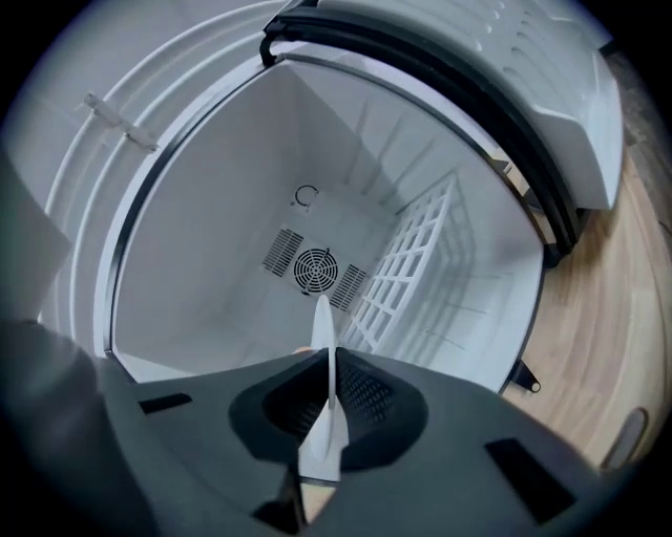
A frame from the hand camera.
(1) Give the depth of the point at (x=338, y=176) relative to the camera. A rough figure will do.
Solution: 27cm
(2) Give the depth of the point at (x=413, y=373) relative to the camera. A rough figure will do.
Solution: 7cm
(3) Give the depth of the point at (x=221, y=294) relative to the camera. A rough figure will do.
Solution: 26cm
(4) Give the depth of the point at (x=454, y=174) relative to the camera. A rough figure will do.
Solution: 15cm
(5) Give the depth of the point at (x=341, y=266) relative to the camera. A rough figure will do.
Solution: 30cm
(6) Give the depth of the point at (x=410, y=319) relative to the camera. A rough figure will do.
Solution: 31cm
